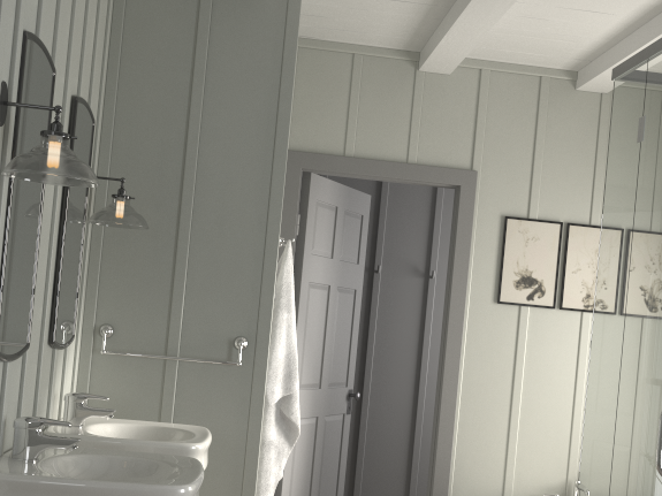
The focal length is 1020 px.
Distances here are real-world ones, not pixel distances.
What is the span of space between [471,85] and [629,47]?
930 millimetres

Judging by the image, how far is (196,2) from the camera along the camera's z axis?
4251 mm

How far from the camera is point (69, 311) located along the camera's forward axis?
12.1ft

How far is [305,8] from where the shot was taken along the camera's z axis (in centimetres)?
481

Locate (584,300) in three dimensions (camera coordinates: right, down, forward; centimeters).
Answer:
(134, 28, 536)

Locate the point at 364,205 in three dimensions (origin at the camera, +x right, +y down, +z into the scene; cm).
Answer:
(20, -25, 597)

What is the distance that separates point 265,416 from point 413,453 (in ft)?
8.07

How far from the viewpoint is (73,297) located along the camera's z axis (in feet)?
12.2

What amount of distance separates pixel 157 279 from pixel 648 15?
238 centimetres

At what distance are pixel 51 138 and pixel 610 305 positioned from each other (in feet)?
6.48

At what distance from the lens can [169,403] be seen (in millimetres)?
4134

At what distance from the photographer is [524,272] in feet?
17.5

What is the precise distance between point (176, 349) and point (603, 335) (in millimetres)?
1706

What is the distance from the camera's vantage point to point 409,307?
6614mm

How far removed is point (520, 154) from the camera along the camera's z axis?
5393 mm

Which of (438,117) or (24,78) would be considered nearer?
(24,78)

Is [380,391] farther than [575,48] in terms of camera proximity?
Yes

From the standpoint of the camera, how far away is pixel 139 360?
4144mm

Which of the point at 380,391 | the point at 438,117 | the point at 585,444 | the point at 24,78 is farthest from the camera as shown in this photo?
the point at 380,391

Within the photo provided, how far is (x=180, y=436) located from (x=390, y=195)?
321cm

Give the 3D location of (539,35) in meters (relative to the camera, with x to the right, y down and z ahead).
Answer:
(0.99, -1.00, 4.86)

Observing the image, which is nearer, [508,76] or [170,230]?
[170,230]

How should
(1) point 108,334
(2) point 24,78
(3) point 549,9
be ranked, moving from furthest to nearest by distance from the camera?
(3) point 549,9
(1) point 108,334
(2) point 24,78
